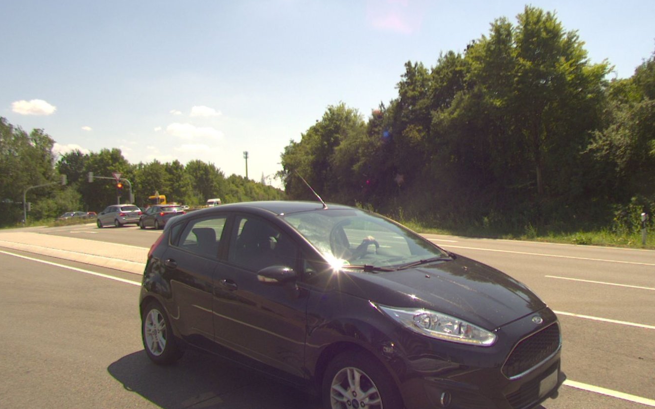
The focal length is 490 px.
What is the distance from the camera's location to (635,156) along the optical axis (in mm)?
20589

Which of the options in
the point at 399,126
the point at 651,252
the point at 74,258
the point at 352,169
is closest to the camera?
the point at 74,258

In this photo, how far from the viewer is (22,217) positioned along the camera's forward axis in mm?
72524

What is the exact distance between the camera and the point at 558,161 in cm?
2332

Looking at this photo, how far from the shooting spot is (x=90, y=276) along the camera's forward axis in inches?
439

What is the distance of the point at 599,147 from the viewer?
849 inches

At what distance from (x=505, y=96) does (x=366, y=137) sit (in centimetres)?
2218

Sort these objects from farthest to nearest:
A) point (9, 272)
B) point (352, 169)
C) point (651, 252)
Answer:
1. point (352, 169)
2. point (651, 252)
3. point (9, 272)

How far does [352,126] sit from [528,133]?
23.1 metres

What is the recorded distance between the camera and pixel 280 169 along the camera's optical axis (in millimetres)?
60665

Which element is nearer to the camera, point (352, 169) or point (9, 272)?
point (9, 272)

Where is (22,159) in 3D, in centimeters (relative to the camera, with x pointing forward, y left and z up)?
(7439, 4423, 632)

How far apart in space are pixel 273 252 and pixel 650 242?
1497 centimetres

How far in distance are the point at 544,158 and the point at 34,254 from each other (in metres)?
21.7

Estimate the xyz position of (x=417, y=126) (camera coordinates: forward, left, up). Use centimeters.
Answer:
(3260, -605, 508)

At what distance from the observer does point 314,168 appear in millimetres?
49516

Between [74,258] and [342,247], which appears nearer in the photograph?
[342,247]

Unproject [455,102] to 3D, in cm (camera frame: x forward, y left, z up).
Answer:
(3091, -824, 635)

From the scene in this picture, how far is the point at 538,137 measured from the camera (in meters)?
24.9

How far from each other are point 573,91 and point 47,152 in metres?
82.2

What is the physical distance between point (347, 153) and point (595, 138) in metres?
21.3

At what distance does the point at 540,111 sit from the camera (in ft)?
79.2

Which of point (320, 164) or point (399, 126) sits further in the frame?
point (320, 164)
